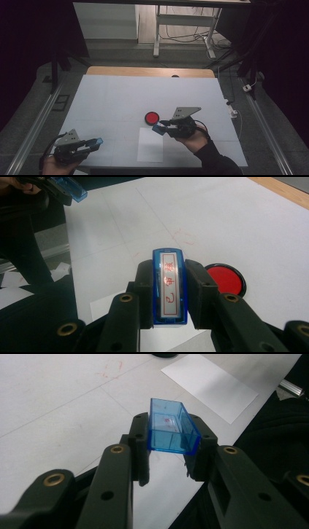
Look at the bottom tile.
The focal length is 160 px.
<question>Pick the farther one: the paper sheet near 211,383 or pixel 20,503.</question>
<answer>That's the paper sheet near 211,383.</answer>
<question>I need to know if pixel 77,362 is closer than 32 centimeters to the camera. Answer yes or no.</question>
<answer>Yes.</answer>
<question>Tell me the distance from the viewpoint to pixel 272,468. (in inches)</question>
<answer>Approximately 8.4 inches.</answer>
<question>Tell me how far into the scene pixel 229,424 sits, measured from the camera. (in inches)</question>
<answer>Pixel 229,424 sits about 9.3 inches away.</answer>
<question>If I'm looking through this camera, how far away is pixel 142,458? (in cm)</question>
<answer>The camera is 8.6 centimeters from pixel 142,458.</answer>
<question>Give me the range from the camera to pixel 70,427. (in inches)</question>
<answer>The camera is 7.6 inches from pixel 70,427.</answer>
